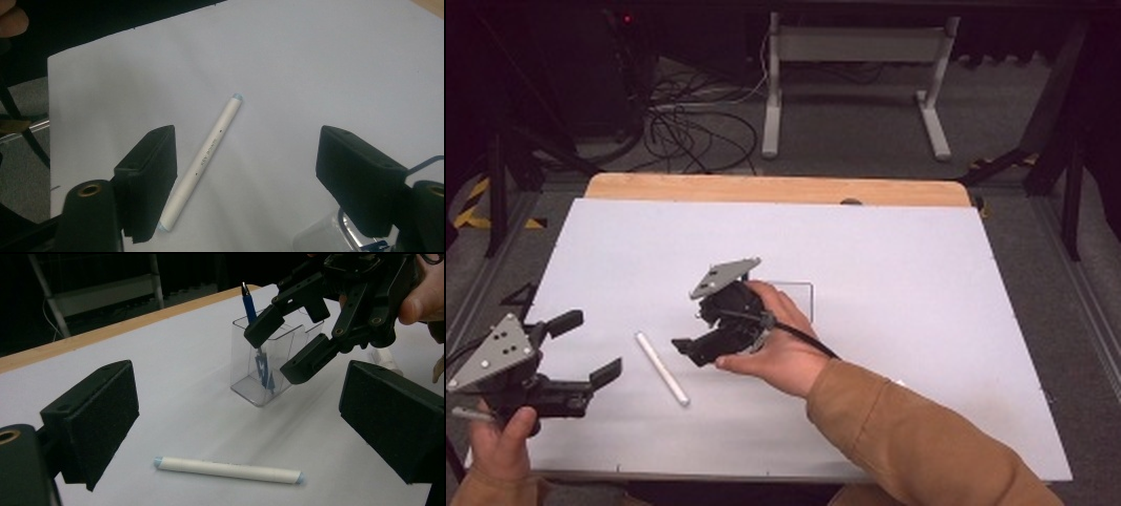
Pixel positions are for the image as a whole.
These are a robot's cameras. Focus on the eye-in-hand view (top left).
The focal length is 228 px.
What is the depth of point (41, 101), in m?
1.147
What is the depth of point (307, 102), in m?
0.244
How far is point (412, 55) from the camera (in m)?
0.269
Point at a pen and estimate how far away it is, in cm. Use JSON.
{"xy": [206, 157], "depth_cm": 20.9}
